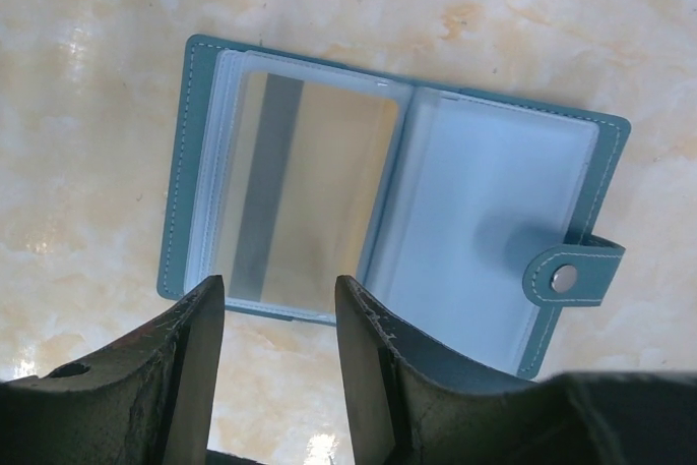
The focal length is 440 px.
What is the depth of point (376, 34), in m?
0.160
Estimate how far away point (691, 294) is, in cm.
18.6
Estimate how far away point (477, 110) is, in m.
0.161
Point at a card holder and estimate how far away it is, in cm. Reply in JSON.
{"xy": [412, 184], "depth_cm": 16.5}
